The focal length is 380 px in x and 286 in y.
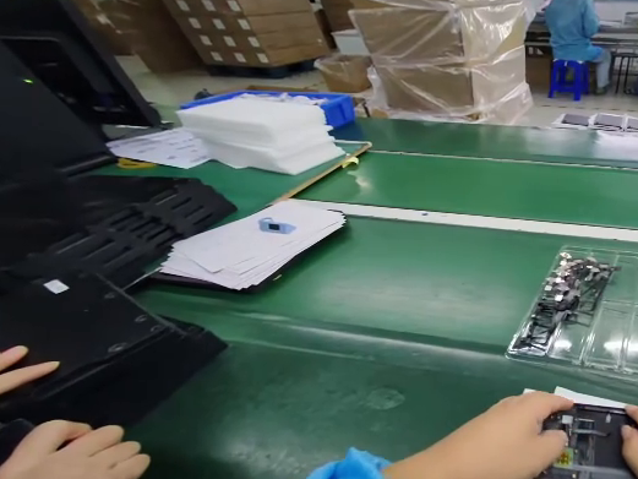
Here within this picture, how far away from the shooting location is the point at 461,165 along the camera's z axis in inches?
74.77

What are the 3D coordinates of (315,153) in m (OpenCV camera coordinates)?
(-0.006, -0.261, 1.021)

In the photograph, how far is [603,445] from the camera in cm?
23.6

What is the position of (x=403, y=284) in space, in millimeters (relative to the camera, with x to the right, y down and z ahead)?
(110, 90, 606)

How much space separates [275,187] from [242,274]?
36.6 centimetres

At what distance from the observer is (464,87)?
116.0cm

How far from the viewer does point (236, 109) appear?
112.5 centimetres

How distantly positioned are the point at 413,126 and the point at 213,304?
1.066 metres

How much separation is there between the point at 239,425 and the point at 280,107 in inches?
35.58

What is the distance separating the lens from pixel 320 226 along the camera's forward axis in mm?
742

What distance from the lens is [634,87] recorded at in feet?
10.176

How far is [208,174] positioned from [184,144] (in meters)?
0.274

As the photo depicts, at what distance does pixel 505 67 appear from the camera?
49.91 inches

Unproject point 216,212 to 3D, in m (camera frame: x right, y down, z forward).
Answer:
(-0.158, -0.063, 0.880)

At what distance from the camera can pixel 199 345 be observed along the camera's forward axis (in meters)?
0.548

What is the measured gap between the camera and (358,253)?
2.331ft
